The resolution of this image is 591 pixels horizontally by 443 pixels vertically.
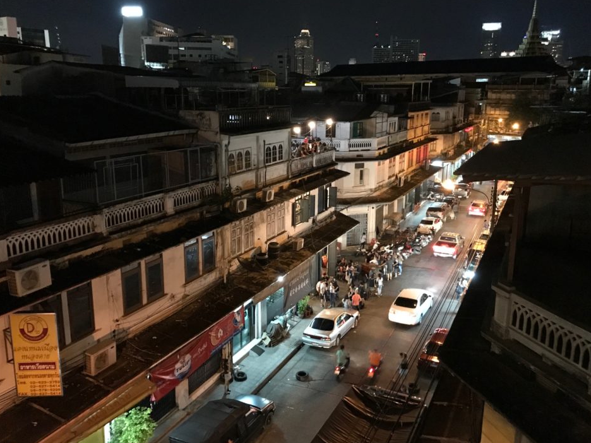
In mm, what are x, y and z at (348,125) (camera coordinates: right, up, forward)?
(3933, 7136, 36030)

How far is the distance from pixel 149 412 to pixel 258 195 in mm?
10175

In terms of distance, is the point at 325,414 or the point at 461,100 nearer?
the point at 325,414

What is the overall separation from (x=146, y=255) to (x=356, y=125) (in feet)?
83.9

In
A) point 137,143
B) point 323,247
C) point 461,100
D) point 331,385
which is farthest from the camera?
point 461,100

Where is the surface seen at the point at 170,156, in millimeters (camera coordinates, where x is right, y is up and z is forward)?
(-4825, 2534, 18795)

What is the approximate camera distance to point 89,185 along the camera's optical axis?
16.1 metres

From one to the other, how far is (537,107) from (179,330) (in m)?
34.9

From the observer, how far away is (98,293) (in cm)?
1433

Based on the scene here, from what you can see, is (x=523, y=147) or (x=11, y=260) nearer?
(x=523, y=147)

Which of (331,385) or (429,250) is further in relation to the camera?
(429,250)

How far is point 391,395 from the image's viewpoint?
1385 cm

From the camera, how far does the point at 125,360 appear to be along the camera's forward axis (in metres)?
14.5

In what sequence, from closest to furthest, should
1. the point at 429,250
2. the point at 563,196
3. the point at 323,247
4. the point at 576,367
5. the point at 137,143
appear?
1. the point at 576,367
2. the point at 563,196
3. the point at 137,143
4. the point at 323,247
5. the point at 429,250

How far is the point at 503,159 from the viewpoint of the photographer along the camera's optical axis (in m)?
8.83

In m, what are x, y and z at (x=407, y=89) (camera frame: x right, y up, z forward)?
(13.43, 15.86, 57.80)

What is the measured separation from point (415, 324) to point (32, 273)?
779 inches

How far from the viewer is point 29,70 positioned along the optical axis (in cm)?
2288

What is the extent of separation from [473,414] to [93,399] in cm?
955

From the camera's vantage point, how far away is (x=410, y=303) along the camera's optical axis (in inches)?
1039

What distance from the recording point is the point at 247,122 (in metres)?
21.3

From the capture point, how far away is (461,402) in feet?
43.8

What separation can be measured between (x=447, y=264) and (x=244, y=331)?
61.4ft
